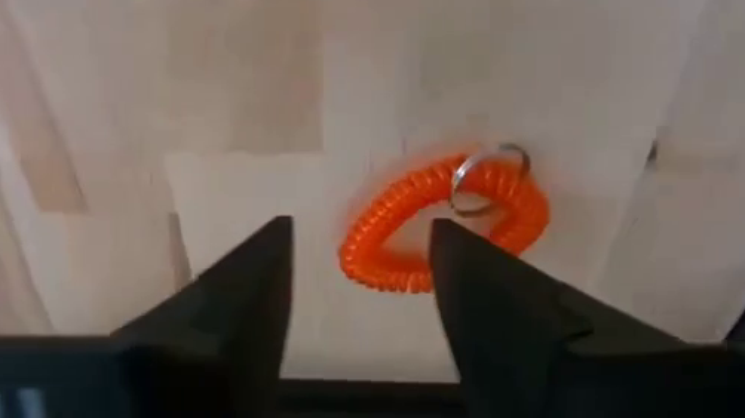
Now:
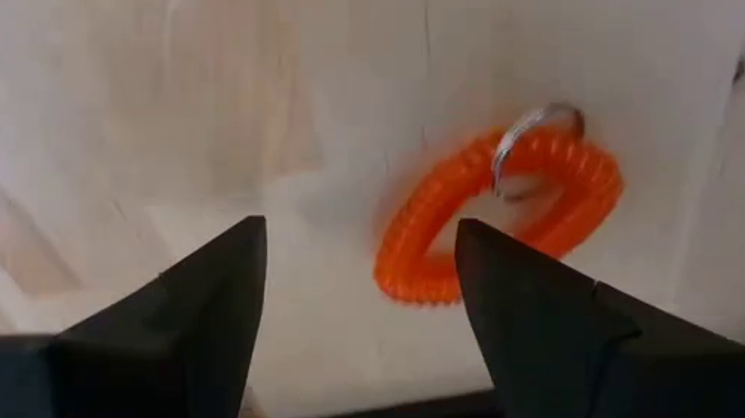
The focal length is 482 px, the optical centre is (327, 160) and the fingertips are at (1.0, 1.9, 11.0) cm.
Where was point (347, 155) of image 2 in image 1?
[342, 148]
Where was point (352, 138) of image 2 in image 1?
[349, 135]
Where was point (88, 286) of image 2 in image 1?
[93, 213]
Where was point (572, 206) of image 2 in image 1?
[507, 227]
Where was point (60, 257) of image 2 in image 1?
[78, 180]
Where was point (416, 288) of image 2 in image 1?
[368, 271]
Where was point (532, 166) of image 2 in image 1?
[482, 190]
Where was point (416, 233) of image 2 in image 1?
[381, 224]
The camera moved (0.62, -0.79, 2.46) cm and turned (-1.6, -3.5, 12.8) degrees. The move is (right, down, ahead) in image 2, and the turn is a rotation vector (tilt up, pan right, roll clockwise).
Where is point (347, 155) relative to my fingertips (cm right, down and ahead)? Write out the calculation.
Same point in image 1: (342, 148)
Lens distortion: small
With the camera's turn undone = (342, 148) rotated by (1.6, 3.5, -12.8) degrees = (367, 128)
Shift in y = 128 - 155 = -27 px
Pixels from centre = 128 - 160 = -32 px
Depth = (focal length × move down - pixels from centre × move ahead) / shift = (482 × (-0.79) - (-32) × 2.46) / (-27) = (-380.78 - (-78.72)) / (-27) = -302.06 / (-27) = 11.2 cm
Right of the camera = (x - centre x) × depth / focal length = (347 - 327) × 11.2 / 482 = 0.5 cm
Down from the camera = (y - centre y) × depth / focal length = (155 - 160) × 11.2 / 482 = -0.1 cm
Offset = (right, down, depth) - fingertips = (0.5, -0.1, 11.2) - (1.0, 1.9, 11.0) = (-0.5, -2.0, 0.2) cm
Would the fingertips close on that exact spot? no
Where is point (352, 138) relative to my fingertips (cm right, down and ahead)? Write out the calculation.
Same point in image 1: (349, 135)
Lens distortion: small
With the camera's turn undone = (349, 135) rotated by (1.6, 3.5, -12.8) degrees = (371, 114)
Shift in y = 114 - 138 = -24 px
Pixels from centre = 114 - 160 = -46 px
Depth = (focal length × move down - pixels from centre × move ahead) / shift = (482 × (-0.79) - (-46) × 2.46) / (-24) = (-380.78 - (-113.16)) / (-24) = -267.62 / (-24) = 11.2 cm
Right of the camera = (x - centre x) × depth / focal length = (352 - 327) × 11.2 / 482 = 0.6 cm
Down from the camera = (y - centre y) × depth / focal length = (138 - 160) × 11.2 / 482 = -0.5 cm
Offset = (right, down, depth) - fingertips = (0.6, -0.5, 11.2) - (1.0, 1.9, 11.0) = (-0.4, -2.4, 0.2) cm
Would the fingertips close on that exact spot? no
